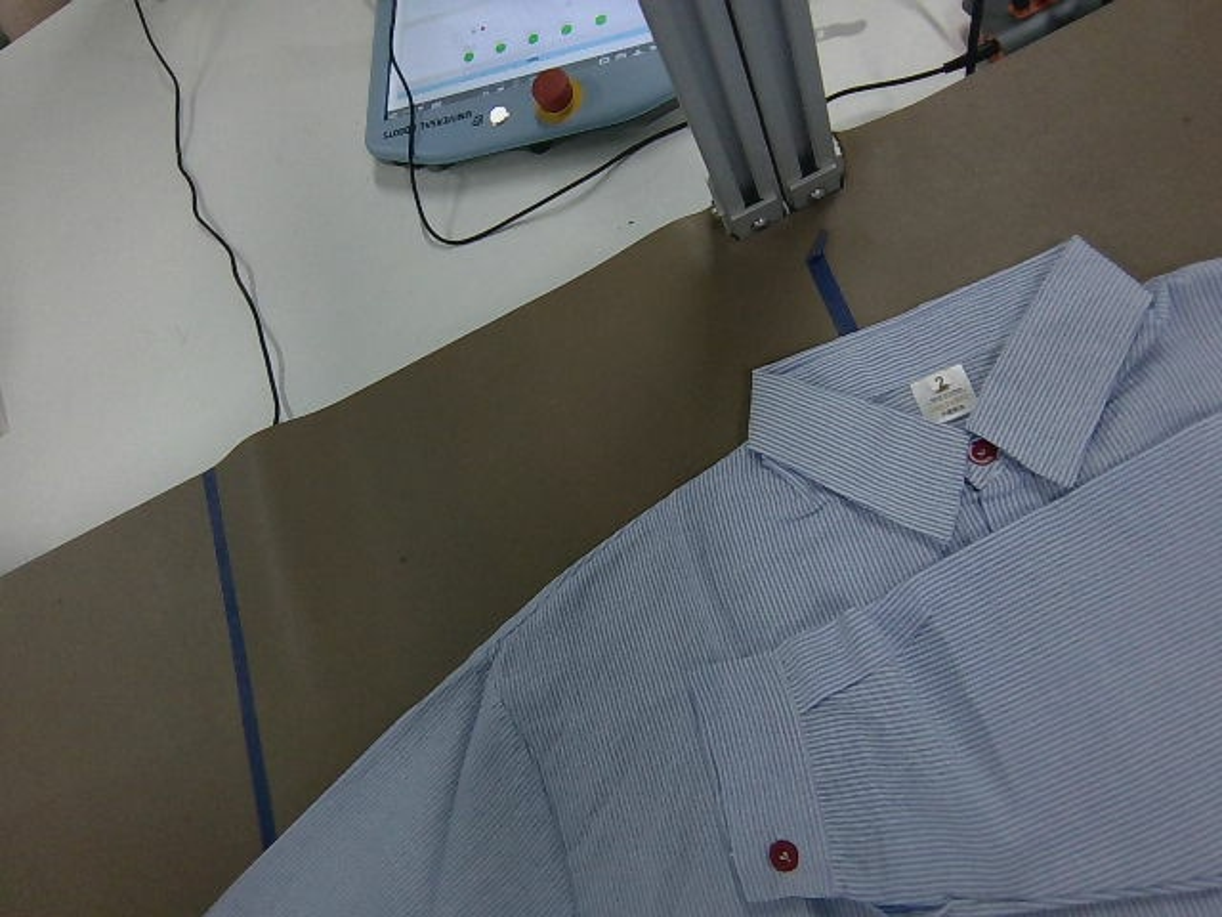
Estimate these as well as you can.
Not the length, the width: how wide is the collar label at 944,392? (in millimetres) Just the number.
26
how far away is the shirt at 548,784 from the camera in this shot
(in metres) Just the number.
0.444
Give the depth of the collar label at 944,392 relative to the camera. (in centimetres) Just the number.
43.0
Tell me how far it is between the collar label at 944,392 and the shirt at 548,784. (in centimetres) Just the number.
27.5
